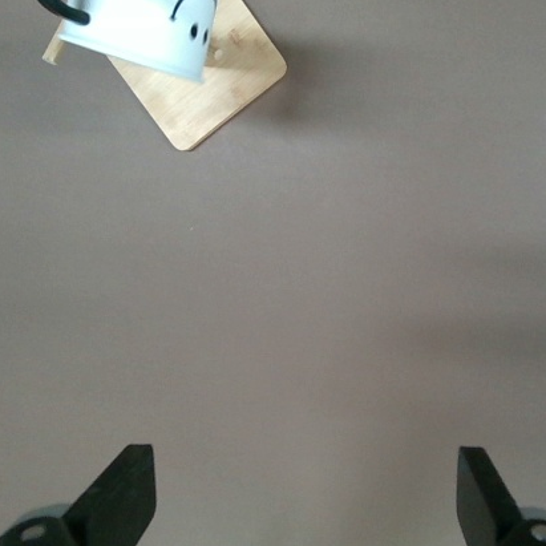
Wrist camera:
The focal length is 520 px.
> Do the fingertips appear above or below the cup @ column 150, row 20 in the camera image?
below
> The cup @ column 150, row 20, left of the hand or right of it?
left
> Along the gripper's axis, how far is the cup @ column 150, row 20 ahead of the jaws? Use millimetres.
149 mm
